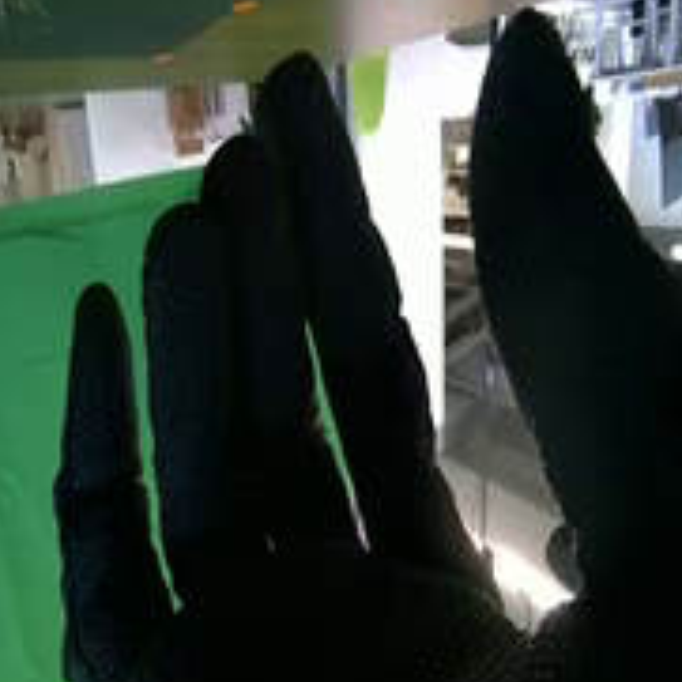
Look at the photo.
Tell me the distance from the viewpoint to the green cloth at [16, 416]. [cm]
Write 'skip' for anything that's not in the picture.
78.8 cm.
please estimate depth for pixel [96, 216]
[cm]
84.4 cm.
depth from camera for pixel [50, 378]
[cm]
81.7 cm.
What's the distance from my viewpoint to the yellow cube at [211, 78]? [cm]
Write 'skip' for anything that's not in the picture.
skip
